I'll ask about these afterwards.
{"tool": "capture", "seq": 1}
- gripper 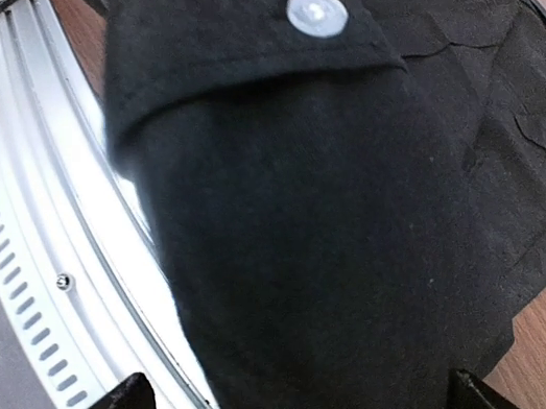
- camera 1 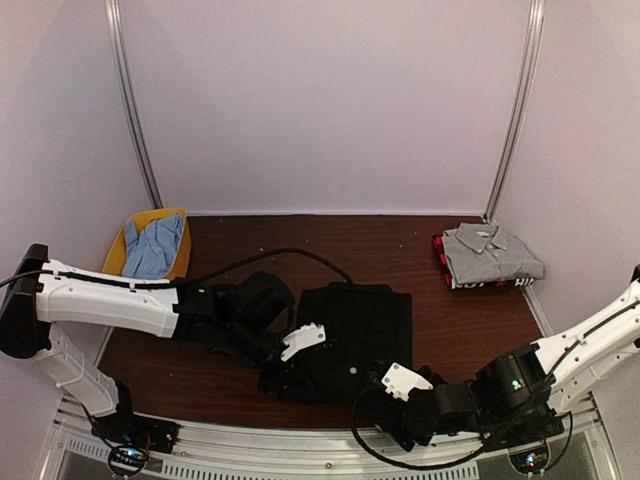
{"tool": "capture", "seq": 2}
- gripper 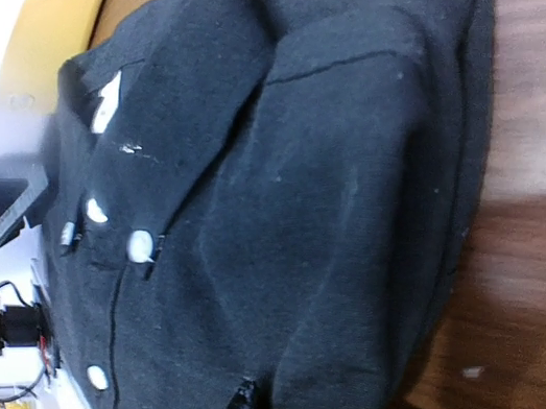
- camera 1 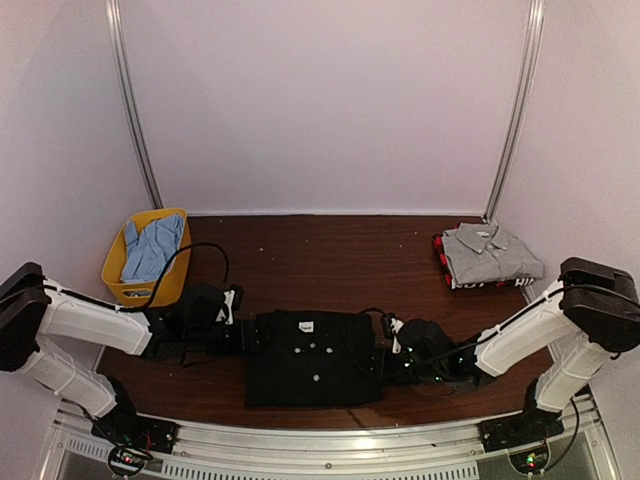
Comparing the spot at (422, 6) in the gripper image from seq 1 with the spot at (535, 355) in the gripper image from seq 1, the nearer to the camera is the spot at (535, 355) in the gripper image from seq 1.
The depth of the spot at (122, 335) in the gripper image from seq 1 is 17.7 centimetres.
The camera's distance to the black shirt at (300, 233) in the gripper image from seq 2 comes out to 8.6 centimetres.
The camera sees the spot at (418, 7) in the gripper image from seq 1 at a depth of 23.1 centimetres.
